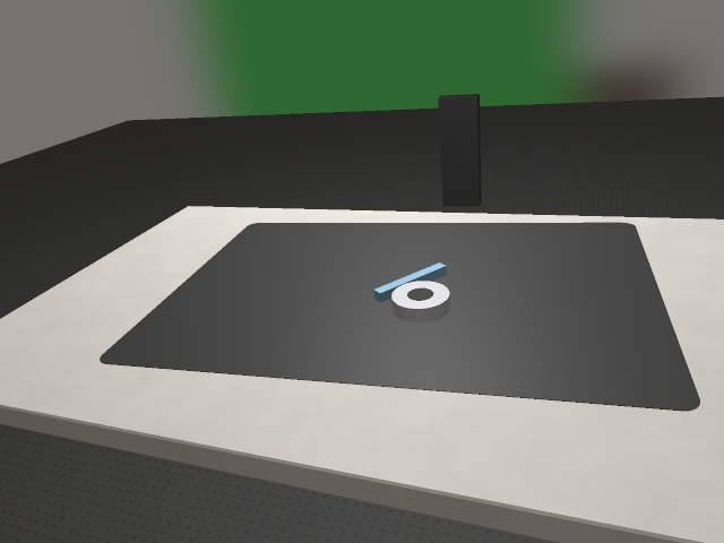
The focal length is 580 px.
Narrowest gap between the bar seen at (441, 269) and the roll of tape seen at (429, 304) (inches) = 0.4
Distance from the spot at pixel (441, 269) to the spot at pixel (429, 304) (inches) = 4.3
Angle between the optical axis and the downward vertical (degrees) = 64
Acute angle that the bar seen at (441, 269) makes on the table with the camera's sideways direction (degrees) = 34
